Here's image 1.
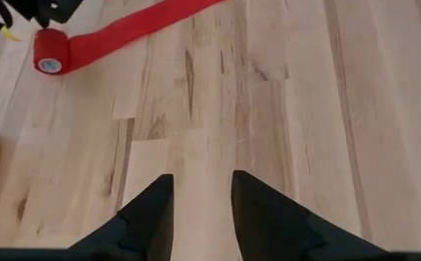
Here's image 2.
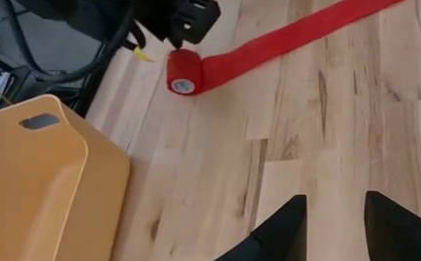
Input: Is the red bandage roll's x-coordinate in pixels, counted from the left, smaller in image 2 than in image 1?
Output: No
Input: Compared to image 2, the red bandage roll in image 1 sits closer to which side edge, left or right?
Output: Left
